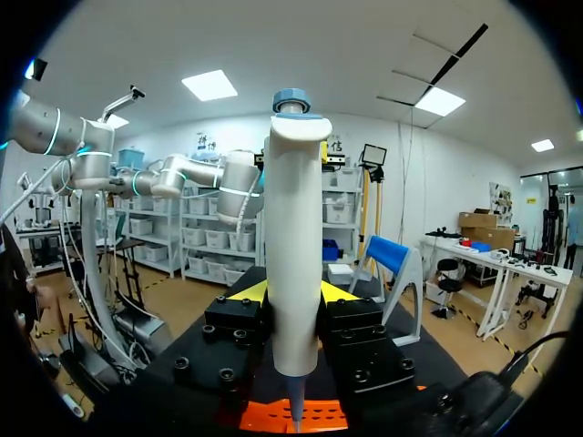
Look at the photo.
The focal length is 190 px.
Prompt: Depth reading at the surface at (x=206, y=278)? No need to be exact.
Response: The depth is 2.3 m.

Prompt: Pick the farther one: the surface at (x=210, y=238) or the surface at (x=141, y=134).
Response: The surface at (x=141, y=134) sits farther back.

Prompt: Can you tell how far the surface at (x=285, y=84) is from the camera? No need to be exact.
Response: That's 2.0 m.

Prompt: The surface at (x=172, y=349) further away than the surface at (x=143, y=238)? Write 1 for yes and 0 for no.
Response: 0

